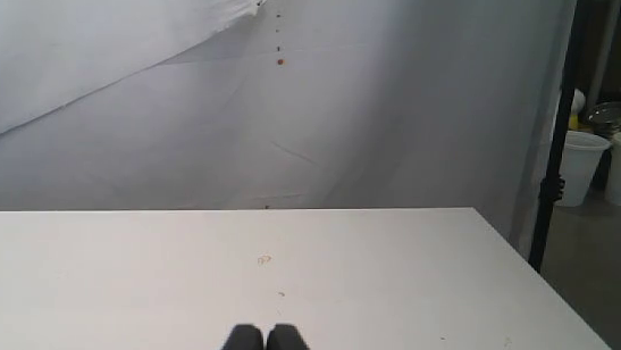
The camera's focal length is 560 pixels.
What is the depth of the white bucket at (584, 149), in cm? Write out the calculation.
Physical size ≈ 37.3 cm
Edges: (575, 206), (589, 133)
Apparent size = √((589 - 575)² + (206 - 133)²) = 74 px
Distance = focal length · physical size / apparent size = 560 · 37.3 / 74 = 282.3 cm
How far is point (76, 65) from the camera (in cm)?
89.4
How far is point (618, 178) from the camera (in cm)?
281.7
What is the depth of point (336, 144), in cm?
98.6
